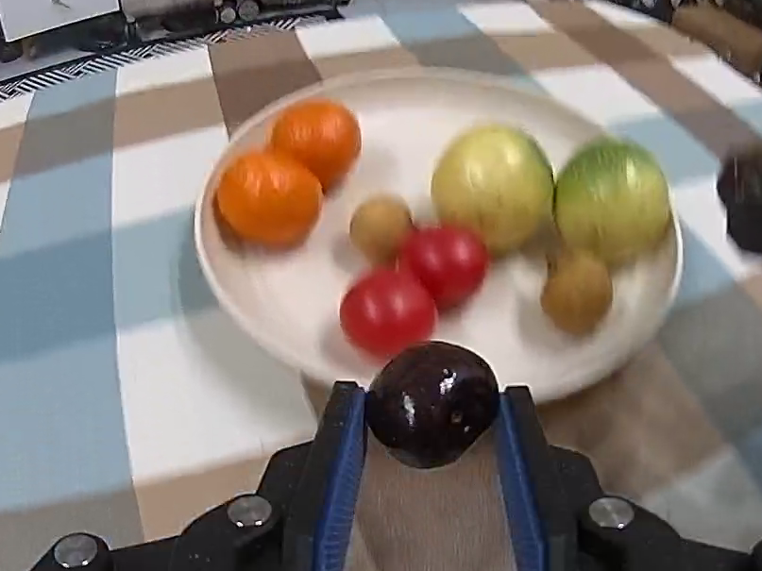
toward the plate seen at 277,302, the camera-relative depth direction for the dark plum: farther
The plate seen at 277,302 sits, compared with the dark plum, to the left in the photo.
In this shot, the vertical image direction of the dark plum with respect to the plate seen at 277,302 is down.
